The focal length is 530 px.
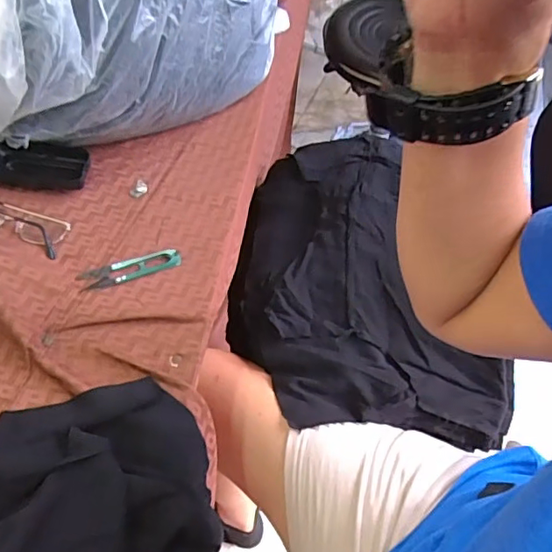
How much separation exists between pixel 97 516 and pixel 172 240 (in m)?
0.282

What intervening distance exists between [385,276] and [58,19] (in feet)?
1.424

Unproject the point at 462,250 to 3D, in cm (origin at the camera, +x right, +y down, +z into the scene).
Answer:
(11.0, -1.5, 31.6)

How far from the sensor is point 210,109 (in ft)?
2.152

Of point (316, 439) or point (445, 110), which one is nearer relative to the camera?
point (445, 110)

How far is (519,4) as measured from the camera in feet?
0.604

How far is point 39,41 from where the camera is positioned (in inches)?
18.03

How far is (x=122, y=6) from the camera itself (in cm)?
48.6

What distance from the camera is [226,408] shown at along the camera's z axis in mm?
583

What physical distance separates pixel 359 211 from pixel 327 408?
0.266 metres

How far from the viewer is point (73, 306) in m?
0.515

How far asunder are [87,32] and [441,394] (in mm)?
504

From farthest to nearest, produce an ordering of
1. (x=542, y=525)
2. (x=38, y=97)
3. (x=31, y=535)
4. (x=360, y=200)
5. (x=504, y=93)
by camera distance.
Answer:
1. (x=360, y=200)
2. (x=38, y=97)
3. (x=31, y=535)
4. (x=542, y=525)
5. (x=504, y=93)

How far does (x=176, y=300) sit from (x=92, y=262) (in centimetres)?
10.0

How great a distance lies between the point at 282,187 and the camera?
29.74 inches

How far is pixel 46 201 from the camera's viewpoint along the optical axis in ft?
1.946

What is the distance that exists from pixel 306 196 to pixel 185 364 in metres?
0.340

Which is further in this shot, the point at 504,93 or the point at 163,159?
the point at 163,159

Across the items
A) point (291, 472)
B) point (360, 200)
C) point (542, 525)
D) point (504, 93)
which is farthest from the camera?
point (360, 200)

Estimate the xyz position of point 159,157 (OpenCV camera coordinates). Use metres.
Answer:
(-0.140, -0.142, 0.640)

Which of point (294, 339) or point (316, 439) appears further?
point (294, 339)

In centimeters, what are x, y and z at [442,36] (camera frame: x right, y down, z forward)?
(6.6, -9.5, 21.2)

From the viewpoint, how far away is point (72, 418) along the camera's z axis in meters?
0.444
